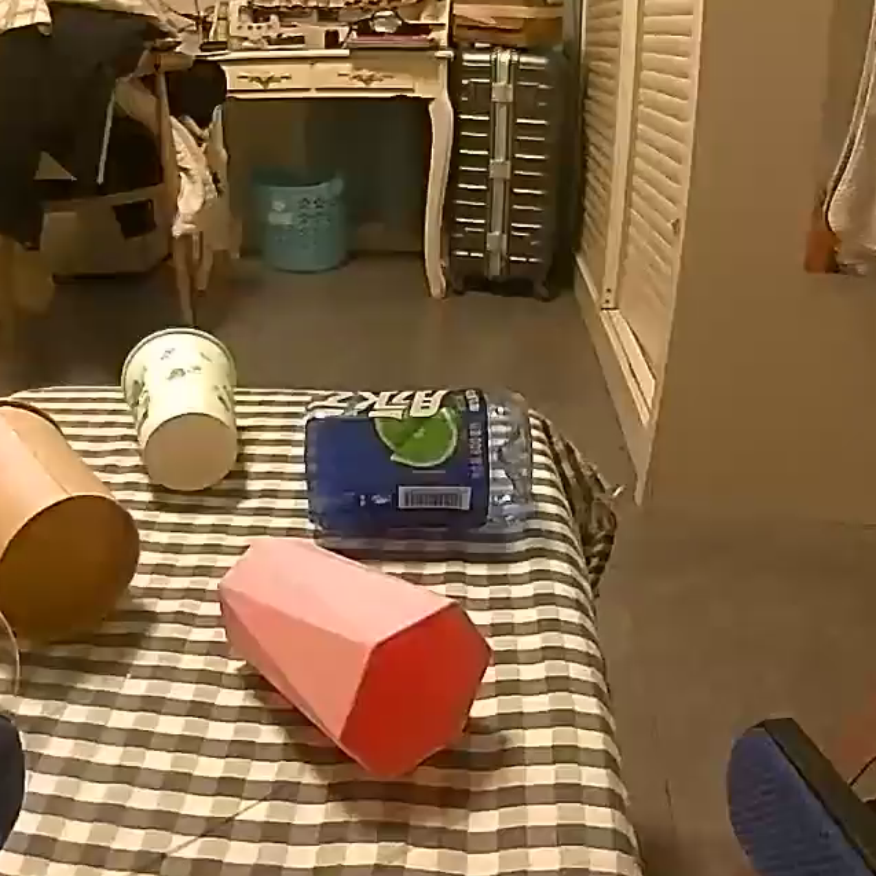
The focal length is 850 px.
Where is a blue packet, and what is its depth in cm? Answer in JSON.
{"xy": [444, 458], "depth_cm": 40.3}
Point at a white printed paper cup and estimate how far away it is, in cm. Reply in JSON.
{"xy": [176, 377], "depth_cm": 46.6}
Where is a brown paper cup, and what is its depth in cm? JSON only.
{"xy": [8, 501], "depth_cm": 32.8}
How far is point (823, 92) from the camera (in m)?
1.016
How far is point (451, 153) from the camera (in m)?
2.200
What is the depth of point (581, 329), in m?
2.177
